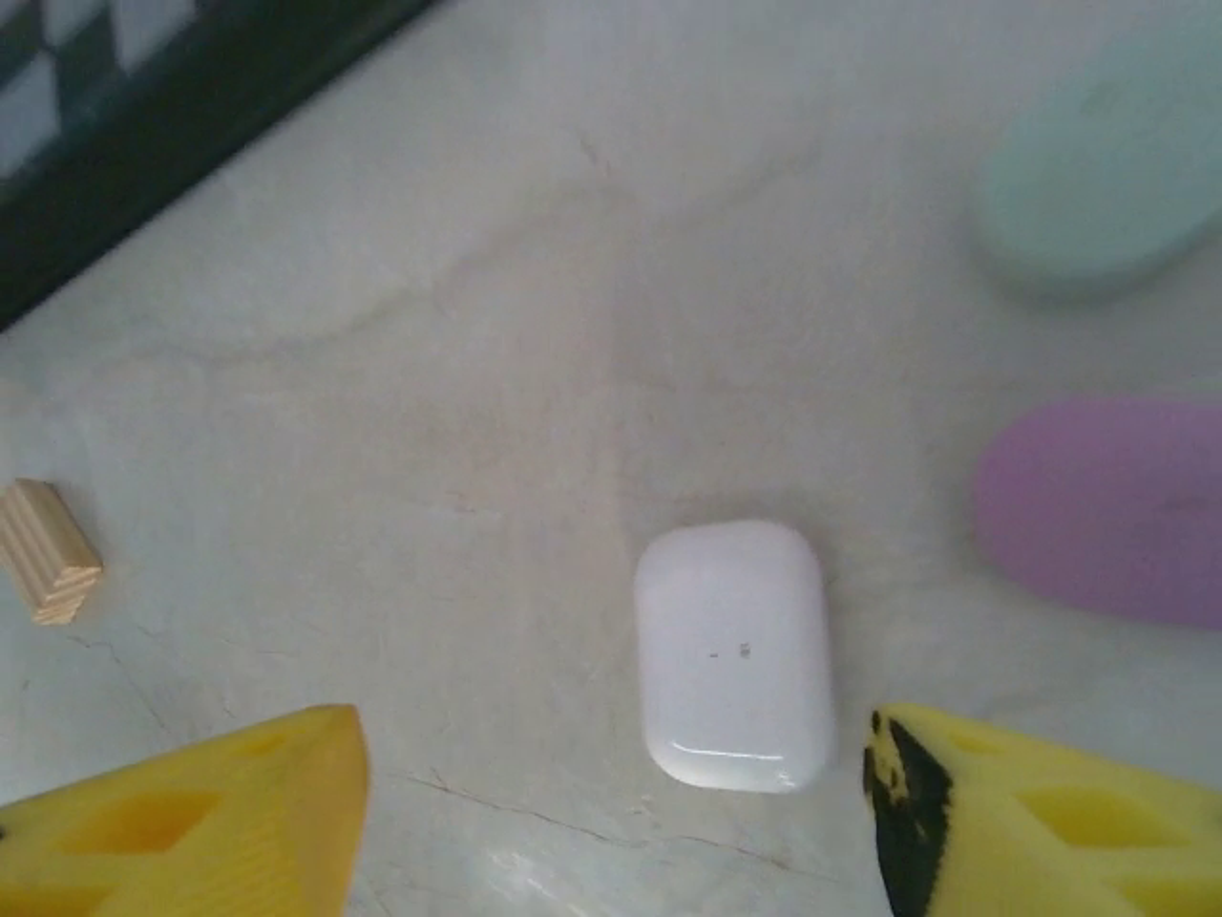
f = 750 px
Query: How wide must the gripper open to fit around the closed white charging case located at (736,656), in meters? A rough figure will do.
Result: About 0.04 meters, judging by the image.
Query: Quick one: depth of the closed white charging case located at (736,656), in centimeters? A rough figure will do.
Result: About 17 centimeters from the camera.
